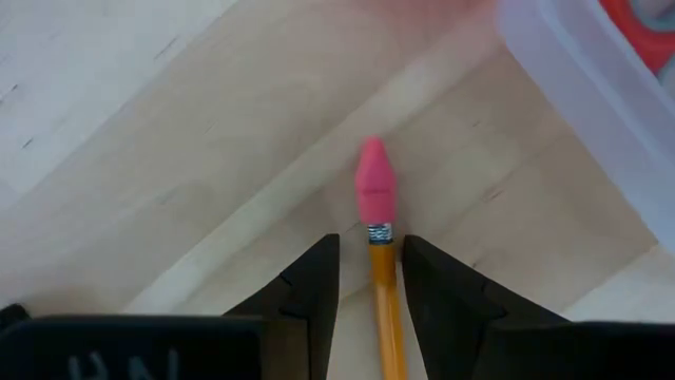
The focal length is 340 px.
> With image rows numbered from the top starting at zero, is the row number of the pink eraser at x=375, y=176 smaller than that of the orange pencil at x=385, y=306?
yes
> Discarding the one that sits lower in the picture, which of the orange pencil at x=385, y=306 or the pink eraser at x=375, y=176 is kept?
the pink eraser
